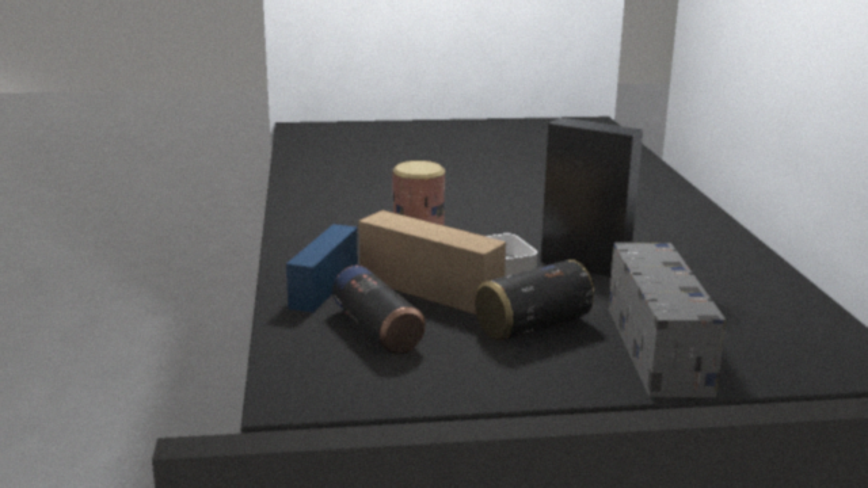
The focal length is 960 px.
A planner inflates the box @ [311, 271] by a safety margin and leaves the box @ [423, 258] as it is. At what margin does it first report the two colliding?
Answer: 14 mm.
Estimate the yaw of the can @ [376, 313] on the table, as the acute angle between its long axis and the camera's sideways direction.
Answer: 61°.
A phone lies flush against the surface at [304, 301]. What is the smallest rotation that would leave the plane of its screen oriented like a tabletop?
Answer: 90°.
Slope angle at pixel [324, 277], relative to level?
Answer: 90°.
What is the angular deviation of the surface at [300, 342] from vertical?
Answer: 90°.
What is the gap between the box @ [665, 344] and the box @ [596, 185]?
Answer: 89 mm.
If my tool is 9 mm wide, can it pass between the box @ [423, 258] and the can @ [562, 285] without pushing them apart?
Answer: Yes.
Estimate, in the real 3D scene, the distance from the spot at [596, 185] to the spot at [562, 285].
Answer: 187 mm.
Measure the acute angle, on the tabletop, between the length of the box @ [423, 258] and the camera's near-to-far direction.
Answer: 55°.
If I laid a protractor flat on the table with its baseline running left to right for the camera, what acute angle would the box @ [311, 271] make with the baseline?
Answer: 73°.
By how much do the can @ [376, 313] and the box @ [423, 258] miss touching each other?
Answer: 46 mm.
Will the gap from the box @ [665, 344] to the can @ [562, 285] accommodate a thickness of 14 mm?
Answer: Yes.
